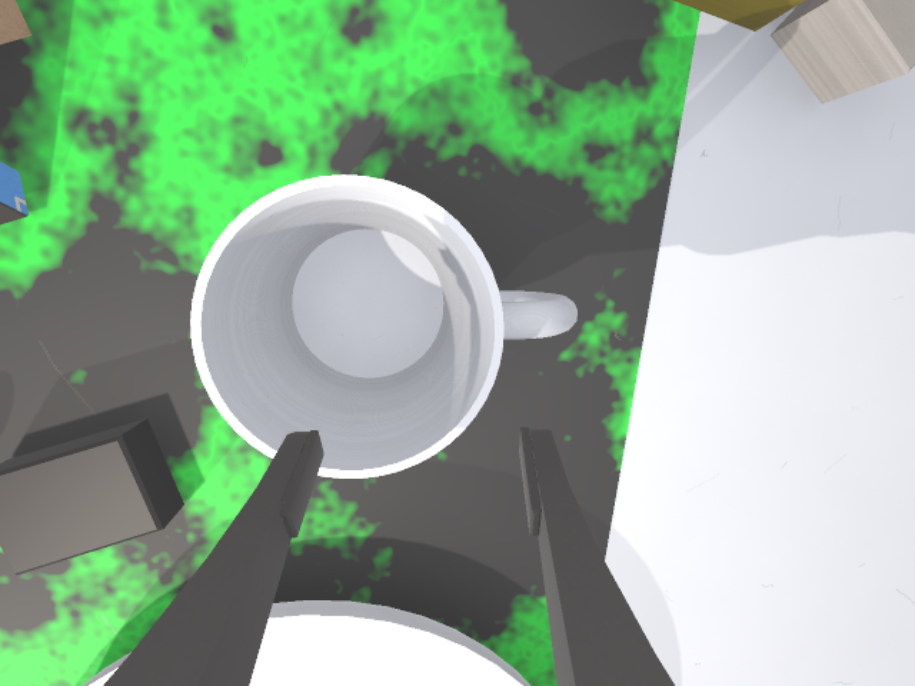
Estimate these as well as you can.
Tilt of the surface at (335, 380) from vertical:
5 deg
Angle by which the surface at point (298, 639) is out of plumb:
90 deg
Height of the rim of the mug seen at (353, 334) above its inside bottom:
7 centimeters
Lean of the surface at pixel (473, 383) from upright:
4 deg
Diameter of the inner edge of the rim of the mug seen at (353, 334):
7 centimeters
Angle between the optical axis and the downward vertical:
12 deg
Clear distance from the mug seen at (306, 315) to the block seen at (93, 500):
6 centimeters
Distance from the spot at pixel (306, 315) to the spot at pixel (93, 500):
9 centimeters
